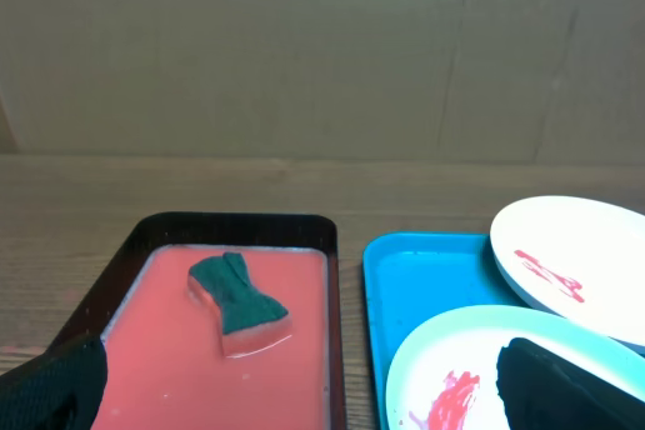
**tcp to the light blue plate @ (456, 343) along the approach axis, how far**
15.5 cm

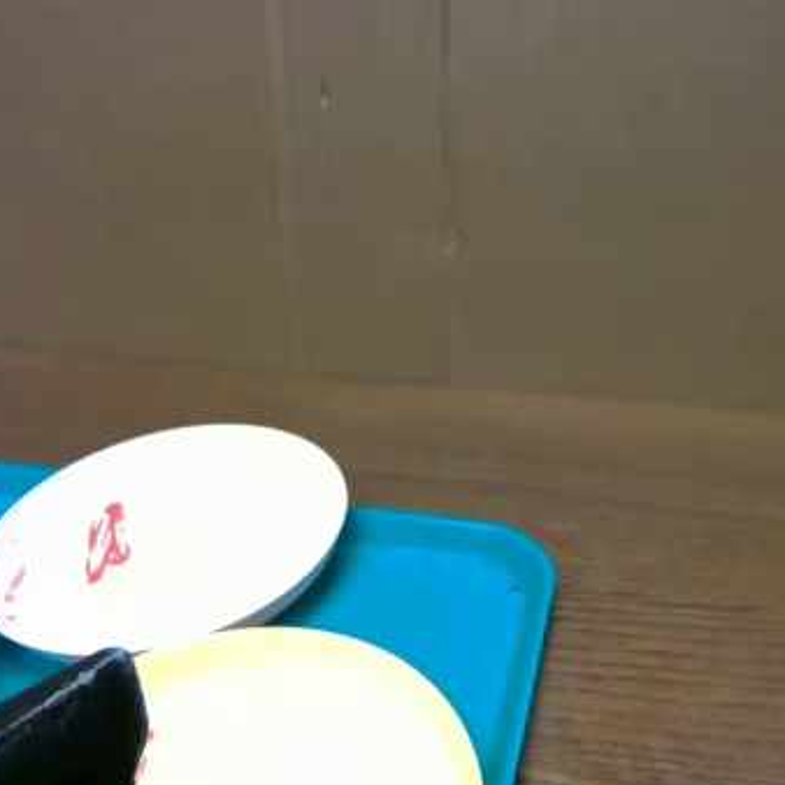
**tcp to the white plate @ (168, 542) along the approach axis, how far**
27.2 cm

